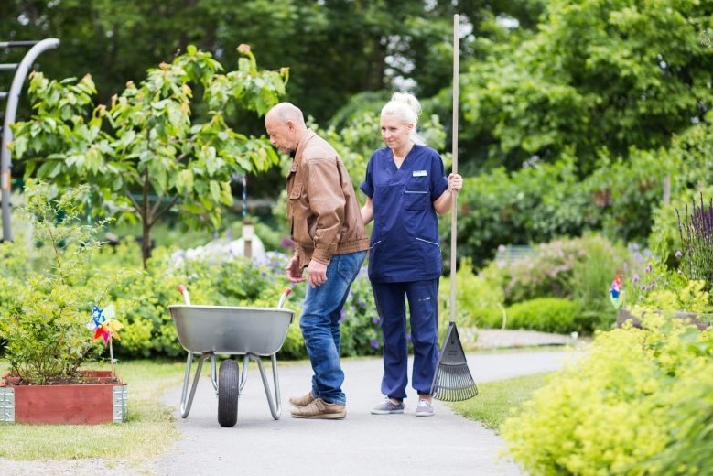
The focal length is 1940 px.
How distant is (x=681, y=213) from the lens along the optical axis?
21341 mm

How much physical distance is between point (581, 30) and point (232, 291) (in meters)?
14.5

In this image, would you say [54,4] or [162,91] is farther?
[54,4]

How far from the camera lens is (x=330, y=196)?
10.4 metres

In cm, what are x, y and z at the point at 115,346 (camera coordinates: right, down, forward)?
(-210, 95, 1697)

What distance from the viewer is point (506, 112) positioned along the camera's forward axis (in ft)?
107

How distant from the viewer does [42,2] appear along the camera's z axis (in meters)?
49.9

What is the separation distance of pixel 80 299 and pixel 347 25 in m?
38.0

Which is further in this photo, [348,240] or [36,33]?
[36,33]

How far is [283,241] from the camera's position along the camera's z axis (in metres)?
36.6

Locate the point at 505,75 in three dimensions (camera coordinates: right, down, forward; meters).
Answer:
(2.52, -2.75, 32.82)

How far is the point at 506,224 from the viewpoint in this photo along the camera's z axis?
110 ft

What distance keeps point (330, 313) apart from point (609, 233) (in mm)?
18402

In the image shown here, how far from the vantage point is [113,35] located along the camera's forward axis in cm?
5080

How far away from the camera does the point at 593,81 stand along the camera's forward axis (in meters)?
32.0

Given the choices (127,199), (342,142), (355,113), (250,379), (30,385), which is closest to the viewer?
(30,385)

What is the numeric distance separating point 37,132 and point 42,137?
0.44 ft

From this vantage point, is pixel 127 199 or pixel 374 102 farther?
pixel 374 102

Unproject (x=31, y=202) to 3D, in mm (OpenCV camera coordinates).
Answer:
(-1785, -194, 10670)

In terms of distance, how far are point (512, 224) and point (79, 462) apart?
83.8 feet

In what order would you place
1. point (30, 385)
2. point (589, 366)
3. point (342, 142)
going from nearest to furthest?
point (589, 366), point (30, 385), point (342, 142)

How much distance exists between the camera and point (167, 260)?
18232mm

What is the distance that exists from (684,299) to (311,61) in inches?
1654
